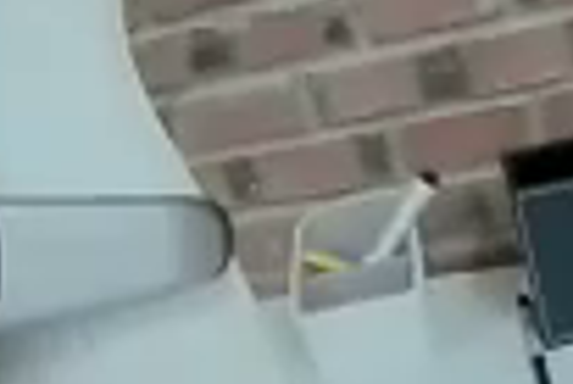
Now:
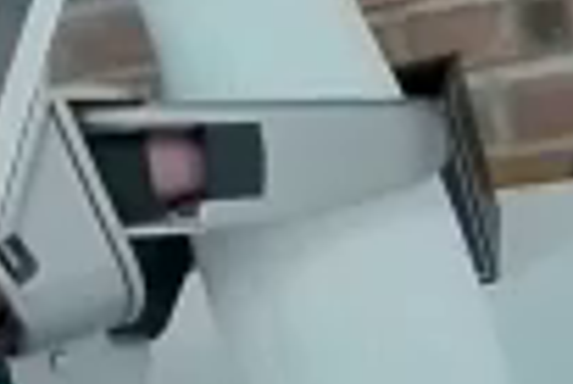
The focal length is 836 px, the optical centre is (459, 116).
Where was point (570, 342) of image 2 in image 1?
out of view
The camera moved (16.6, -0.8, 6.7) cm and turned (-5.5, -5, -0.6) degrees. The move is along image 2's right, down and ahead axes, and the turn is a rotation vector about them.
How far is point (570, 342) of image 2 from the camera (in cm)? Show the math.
Match in image 1: out of view, so can't triangulate
Estimated depth ≈ 40.9 cm
